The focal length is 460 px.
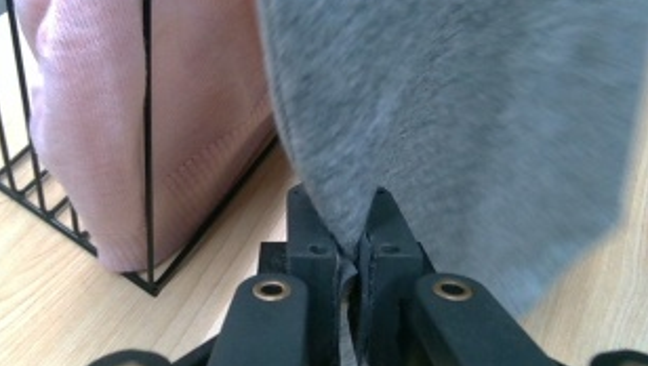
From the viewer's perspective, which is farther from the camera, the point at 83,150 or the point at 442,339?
the point at 83,150

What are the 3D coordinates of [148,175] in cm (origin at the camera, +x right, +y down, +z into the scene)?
(-8.0, -0.3, 20.2)

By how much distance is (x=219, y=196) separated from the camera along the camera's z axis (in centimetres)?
27.4

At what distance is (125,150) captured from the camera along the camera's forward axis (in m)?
0.18

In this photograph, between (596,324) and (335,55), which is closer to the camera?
(335,55)

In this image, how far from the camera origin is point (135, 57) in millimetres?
161

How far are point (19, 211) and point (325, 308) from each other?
0.929ft

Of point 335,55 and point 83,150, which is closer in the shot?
point 335,55

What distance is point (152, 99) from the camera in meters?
0.19

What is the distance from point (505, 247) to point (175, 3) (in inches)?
6.21

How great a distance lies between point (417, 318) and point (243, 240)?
203 millimetres

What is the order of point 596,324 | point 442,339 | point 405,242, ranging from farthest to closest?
point 596,324 > point 405,242 > point 442,339

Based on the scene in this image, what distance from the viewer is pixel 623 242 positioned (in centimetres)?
25.5

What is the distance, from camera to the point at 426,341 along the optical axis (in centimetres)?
6.8

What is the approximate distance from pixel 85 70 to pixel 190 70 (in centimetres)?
5.7

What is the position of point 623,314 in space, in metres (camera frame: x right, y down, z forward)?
(0.146, 0.064, 0.233)

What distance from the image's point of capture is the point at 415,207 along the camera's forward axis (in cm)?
13.9

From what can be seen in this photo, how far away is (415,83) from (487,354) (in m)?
0.06

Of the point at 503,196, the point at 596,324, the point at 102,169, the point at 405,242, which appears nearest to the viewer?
the point at 405,242

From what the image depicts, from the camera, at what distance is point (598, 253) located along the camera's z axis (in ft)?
0.83

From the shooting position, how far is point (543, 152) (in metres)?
0.15

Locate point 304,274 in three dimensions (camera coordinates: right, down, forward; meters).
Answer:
(-0.004, 0.016, 0.081)

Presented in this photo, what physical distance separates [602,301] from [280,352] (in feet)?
0.76
